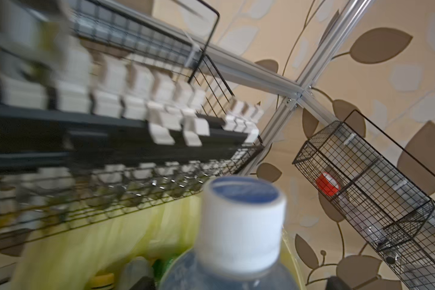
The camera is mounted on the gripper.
Query: How big is the sideways gap from the hand to the yellow bag seen at [78, 259], and which way, in inches?
Result: Around 7.4 inches left.
Query: What's the approach distance from the fingertips to the yellow bag seen at [78, 259], in inches?
Result: Still 4.3 inches.
